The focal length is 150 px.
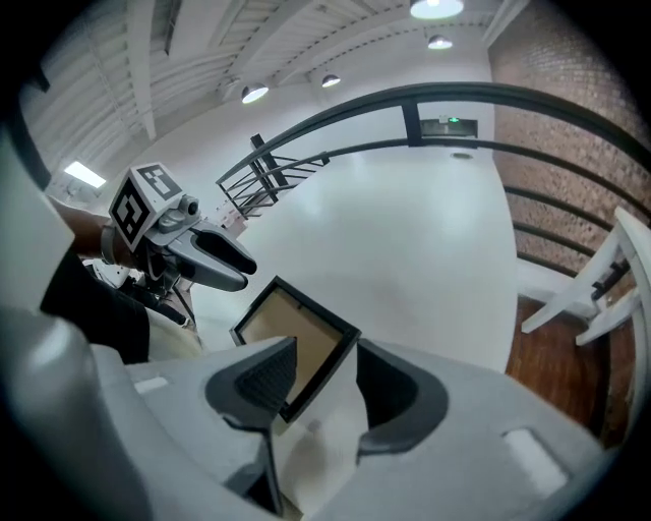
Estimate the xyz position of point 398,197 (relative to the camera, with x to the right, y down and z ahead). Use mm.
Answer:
(136, -121, 264)

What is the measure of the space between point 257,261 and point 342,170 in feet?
1.34

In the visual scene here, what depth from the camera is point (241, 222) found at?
10.398ft

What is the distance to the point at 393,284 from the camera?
0.543 ft

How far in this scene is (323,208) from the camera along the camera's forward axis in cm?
34.2

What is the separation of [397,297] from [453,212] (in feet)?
0.56

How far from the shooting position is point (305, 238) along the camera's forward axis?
289mm

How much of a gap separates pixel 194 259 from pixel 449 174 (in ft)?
1.54

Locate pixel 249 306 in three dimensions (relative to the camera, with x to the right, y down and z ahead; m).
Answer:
(-0.114, 0.067, 0.209)

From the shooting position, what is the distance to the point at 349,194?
341 millimetres

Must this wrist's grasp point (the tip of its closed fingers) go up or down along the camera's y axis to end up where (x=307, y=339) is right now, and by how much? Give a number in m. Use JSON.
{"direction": "down", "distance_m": 0.030}

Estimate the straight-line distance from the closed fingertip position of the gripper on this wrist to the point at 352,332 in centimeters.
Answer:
4.7

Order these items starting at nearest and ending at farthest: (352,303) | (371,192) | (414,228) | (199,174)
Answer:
1. (352,303)
2. (414,228)
3. (371,192)
4. (199,174)

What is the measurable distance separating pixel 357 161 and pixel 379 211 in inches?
14.26

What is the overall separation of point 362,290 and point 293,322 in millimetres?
90

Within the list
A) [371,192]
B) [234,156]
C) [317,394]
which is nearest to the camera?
[317,394]

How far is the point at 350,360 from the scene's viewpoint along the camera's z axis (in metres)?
0.13

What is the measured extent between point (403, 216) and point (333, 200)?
17.7 cm

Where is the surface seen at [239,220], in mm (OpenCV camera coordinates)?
(-2076, -992, 3325)

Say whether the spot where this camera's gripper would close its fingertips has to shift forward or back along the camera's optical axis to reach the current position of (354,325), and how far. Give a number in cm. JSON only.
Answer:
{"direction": "forward", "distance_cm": 4.6}

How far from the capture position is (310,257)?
247mm

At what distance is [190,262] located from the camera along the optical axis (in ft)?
0.45

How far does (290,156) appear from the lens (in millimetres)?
3692

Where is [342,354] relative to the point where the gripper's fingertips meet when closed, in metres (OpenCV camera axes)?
(0.022, 0.032, 0.022)

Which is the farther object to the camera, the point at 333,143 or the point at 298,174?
the point at 333,143

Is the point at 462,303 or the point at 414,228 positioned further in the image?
the point at 414,228
